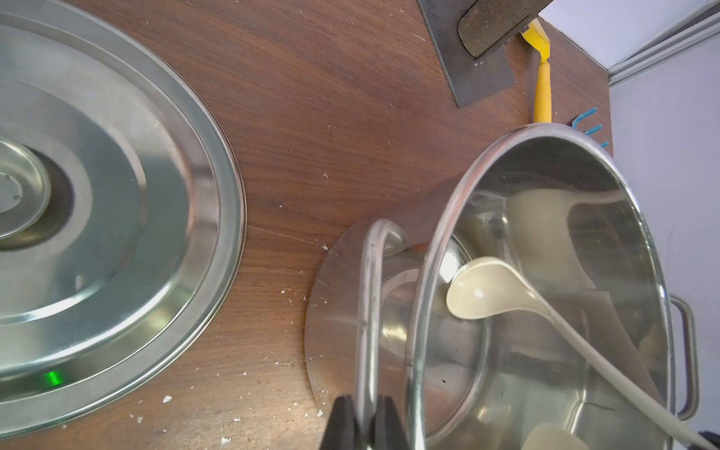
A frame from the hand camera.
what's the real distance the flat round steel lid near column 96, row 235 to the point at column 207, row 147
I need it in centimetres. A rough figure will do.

distance from the flat round steel lid near column 96, row 235 to the point at column 207, row 147 is roughly 10cm

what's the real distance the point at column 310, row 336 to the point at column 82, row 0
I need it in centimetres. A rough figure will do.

distance from the point at column 310, row 336 to the point at column 82, row 0 is roughly 30cm

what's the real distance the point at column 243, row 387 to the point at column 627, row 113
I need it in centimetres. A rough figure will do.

distance from the point at column 243, row 387 to the point at column 627, row 113 is roughly 94cm

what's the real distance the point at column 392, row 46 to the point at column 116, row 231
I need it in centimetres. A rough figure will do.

distance from the point at column 392, row 46 to the point at column 116, row 231 is roughly 35cm

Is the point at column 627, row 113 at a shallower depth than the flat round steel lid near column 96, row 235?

No.

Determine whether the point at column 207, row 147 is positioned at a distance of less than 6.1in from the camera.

No.

